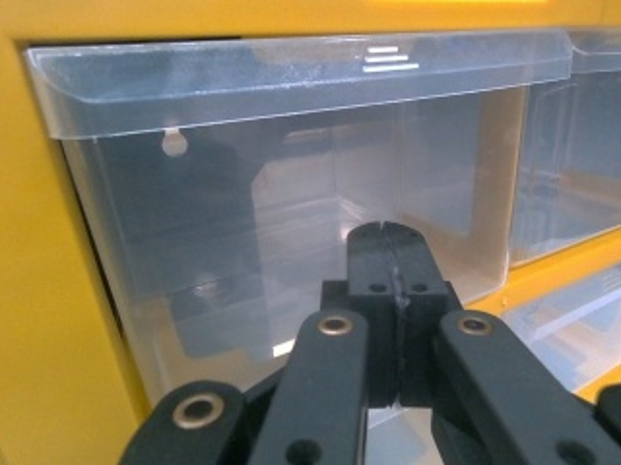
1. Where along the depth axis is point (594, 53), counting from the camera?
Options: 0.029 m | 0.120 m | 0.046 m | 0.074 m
0.120 m
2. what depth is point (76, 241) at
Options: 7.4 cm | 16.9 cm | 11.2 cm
7.4 cm
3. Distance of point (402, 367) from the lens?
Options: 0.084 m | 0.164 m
0.084 m
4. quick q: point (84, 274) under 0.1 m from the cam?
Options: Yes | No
Yes
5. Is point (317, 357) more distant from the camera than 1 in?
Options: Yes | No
Yes
